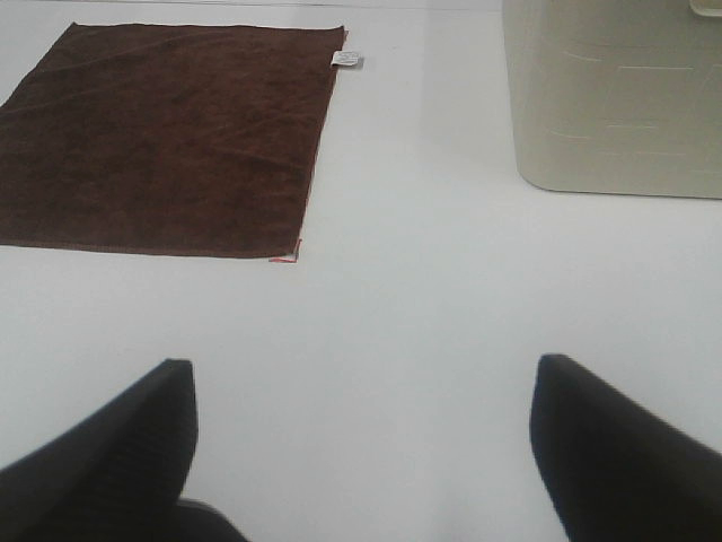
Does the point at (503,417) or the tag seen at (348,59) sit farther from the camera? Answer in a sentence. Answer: Of the point at (503,417) and the tag seen at (348,59), the more remote from the camera is the tag seen at (348,59).
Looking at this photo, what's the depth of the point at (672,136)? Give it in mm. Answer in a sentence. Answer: In this image, the depth of the point at (672,136) is roughly 412 mm.
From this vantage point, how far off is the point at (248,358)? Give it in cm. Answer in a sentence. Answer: Measured from the camera, the point at (248,358) is 38.9 cm away.
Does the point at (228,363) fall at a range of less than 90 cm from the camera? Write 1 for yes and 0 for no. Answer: 1
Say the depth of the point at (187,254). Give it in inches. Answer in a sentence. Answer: The distance from the camera to the point at (187,254) is 17.5 in.
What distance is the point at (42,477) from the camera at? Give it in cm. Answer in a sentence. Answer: The point at (42,477) sits 7.5 cm from the camera.
